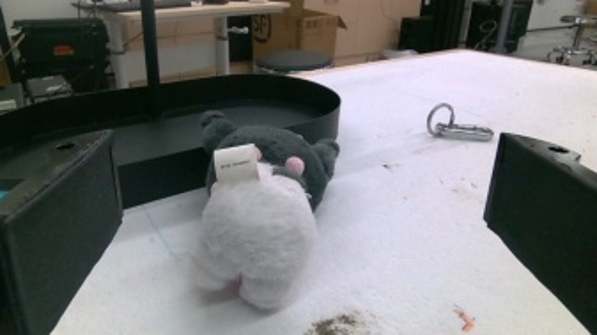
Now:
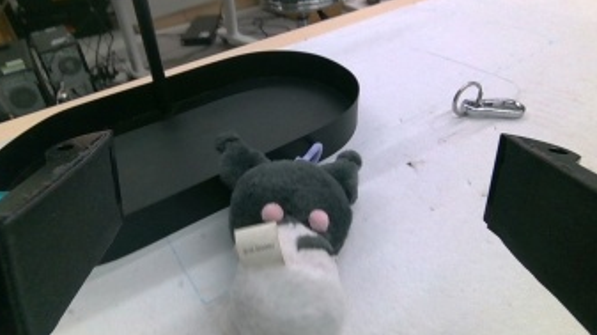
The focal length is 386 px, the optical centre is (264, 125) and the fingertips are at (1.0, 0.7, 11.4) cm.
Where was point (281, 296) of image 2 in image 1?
[253, 204]
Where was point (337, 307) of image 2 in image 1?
[306, 227]
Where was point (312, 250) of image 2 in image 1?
[286, 178]
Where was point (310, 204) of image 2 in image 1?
[288, 154]
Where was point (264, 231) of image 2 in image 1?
[242, 150]
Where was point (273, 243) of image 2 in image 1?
[250, 161]
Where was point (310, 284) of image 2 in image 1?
[283, 198]
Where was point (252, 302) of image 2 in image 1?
[224, 212]
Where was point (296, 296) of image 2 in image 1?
[268, 207]
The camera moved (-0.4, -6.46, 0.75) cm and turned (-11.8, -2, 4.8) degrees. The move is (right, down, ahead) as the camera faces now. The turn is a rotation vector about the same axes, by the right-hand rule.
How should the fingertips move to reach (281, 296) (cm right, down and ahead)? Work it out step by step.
In image 1: (253, 204)
Lens distortion: small
Corrected for the turn = (253, 204) rotated by (11.8, 2, -4.8) degrees = (270, 124)
Parallax in y = 124 - 296 = -172 px
Pixels from centre = 124 - 125 = -1 px
Depth = (focal length · move down - pixels from centre · move ahead) / parallax = (386 · (-6.46) - (-1) · 0.75) / (-172) = (-2493.56 - (-0.75)) / (-172) = -2492.81 / (-172) = 14.5 cm
Right of the camera = (x - centre x) · depth / focal length = (281 - 264) · 14.5 / 386 = 0.6 cm
Down from the camera = (y - centre y) · depth / focal length = (296 - 125) · 14.5 / 386 = 6.4 cm
From the fingertips = (right, down, depth) - fingertips = (0.6, 6.4, 14.5) - (1.0, 0.7, 11.4) = (-0.4, 5.7, 3.1) cm
If I closed now, would that point be between the fingertips? no
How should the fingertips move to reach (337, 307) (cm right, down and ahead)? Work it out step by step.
In image 1: (306, 227)
Lens distortion: small
Corrected for the turn = (306, 227) rotated by (11.8, 2, -4.8) degrees = (323, 141)
Parallax in y = 141 - 307 = -166 px
Pixels from centre = 141 - 125 = 16 px
Depth = (focal length · move down - pixels from centre · move ahead) / parallax = (386 · (-6.46) - 16 · 0.75) / (-166) = (-2493.56 - 12) / (-166) = -2505.56 / (-166) = 15.1 cm
Right of the camera = (x - centre x) · depth / focal length = (337 - 264) · 15.1 / 386 = 2.9 cm
Down from the camera = (y - centre y) · depth / focal length = (307 - 125) · 15.1 / 386 = 7.1 cm
From the fingertips = (right, down, depth) - fingertips = (2.9, 7.1, 15.1) - (1.0, 0.7, 11.4) = (1.9, 6.4, 3.7) cm
If I closed now, would that point be between the fingertips? no
